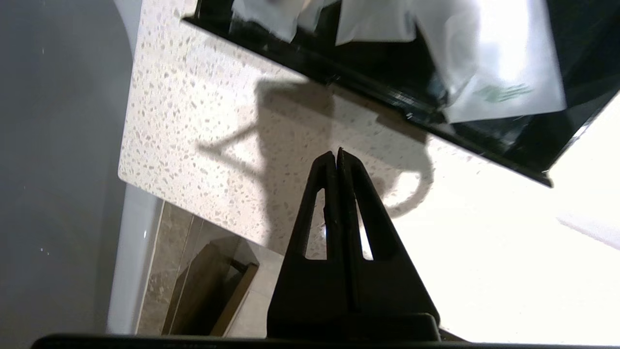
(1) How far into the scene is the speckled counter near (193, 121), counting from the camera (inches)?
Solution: 9.6 inches
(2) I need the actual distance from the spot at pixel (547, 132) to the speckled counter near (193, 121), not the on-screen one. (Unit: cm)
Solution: 23.5 centimeters
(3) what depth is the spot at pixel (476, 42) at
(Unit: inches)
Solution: 6.2 inches
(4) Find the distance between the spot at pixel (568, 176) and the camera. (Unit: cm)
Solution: 21.0 centimeters
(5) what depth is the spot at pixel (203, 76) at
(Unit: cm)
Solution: 22.9 centimeters
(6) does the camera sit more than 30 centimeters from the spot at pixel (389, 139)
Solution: No
